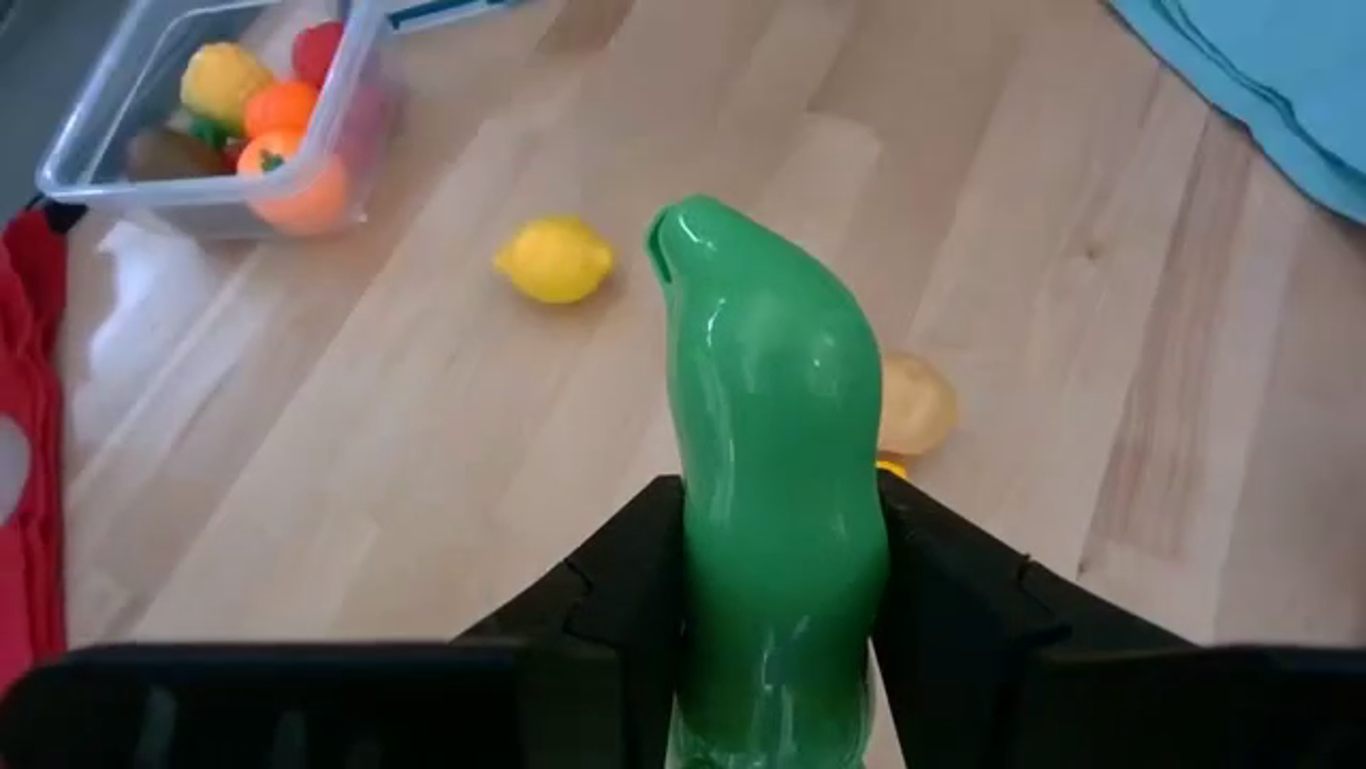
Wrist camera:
Q: The lemon @ column 551, row 259: how wide? I need it in mm. Number only.
A: 44
Q: Could you figure out which of the lemon @ column 551, row 259 and the smooth green toy vegetable is farther away?
A: lemon
